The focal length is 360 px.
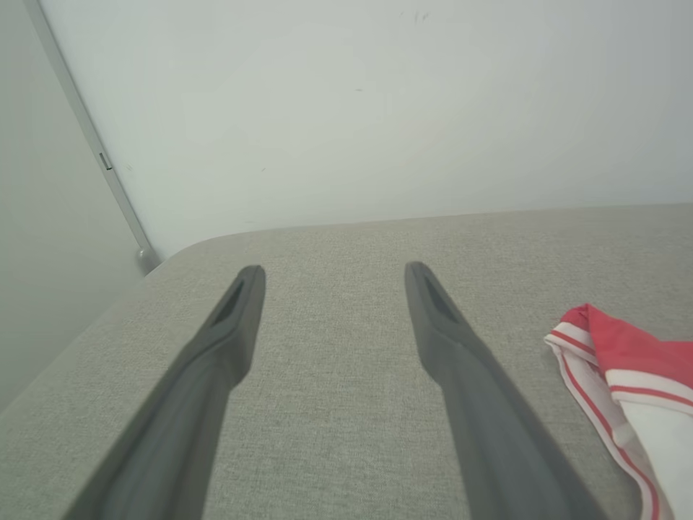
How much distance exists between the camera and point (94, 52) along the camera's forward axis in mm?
641

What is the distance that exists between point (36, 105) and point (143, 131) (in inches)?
6.92

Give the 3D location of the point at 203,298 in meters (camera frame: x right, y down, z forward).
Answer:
(-0.156, 0.042, 0.390)

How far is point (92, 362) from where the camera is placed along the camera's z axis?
34.0 cm

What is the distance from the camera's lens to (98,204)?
73.6cm

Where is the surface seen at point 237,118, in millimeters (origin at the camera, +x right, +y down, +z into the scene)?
(-206, -270, 658)

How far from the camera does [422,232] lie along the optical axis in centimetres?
44.7

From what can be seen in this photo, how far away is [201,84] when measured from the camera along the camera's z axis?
2.092ft

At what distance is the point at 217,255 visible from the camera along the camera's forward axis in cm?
49.3

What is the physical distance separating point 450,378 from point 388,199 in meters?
0.63

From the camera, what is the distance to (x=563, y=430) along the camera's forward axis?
20.4 cm

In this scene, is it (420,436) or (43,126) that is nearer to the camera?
(420,436)

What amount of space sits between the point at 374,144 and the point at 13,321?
684 millimetres

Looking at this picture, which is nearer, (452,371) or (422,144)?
(452,371)

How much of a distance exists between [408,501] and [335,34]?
24.31 inches

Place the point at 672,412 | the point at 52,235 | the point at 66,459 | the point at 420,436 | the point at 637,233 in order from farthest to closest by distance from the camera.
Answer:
the point at 52,235 > the point at 637,233 > the point at 66,459 > the point at 420,436 > the point at 672,412

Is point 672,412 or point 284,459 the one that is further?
point 284,459

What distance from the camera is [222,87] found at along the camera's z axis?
633 millimetres

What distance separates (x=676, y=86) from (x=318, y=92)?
56.5 cm

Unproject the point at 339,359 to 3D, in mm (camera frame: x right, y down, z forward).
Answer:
(-5, 77, 277)

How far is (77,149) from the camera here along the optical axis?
0.69 metres

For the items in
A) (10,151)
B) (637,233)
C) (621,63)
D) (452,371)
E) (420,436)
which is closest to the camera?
(452,371)

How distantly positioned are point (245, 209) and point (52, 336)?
1.392ft
